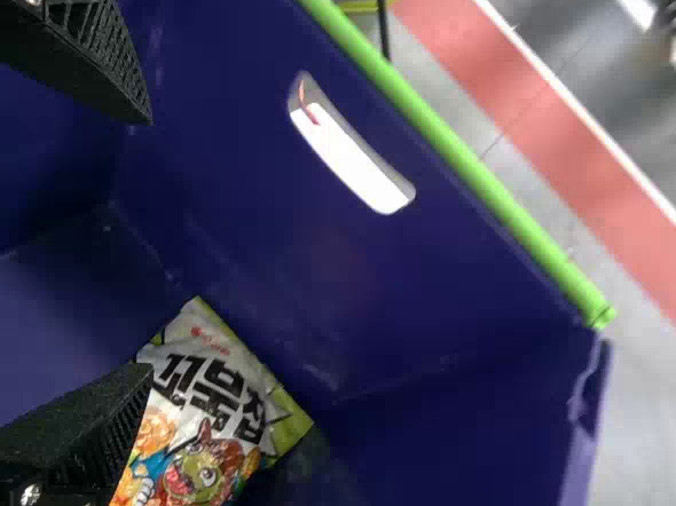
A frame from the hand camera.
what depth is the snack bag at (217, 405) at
0.382 m
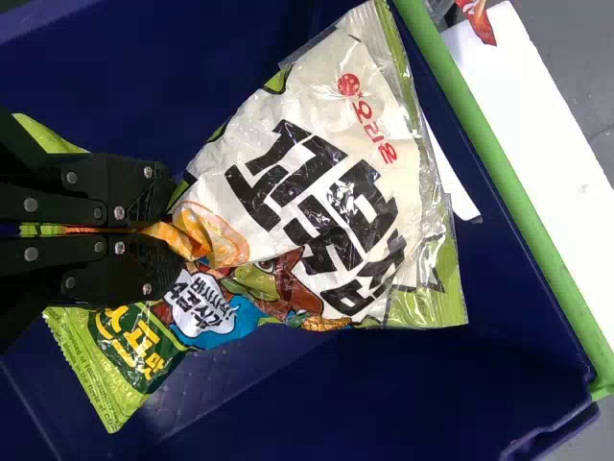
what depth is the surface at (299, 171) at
0.145 m
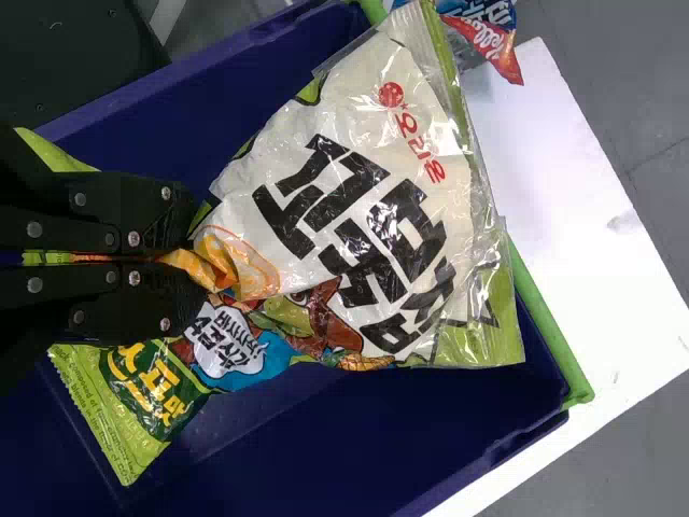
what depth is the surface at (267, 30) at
0.211 m
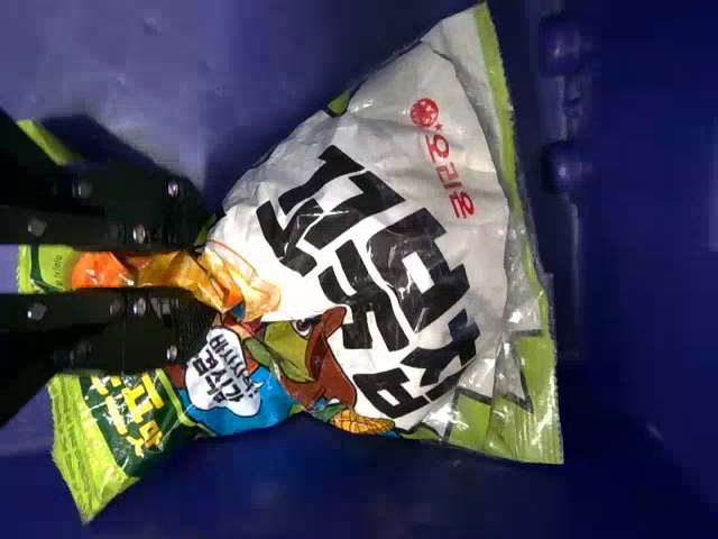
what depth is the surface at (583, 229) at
0.188 m
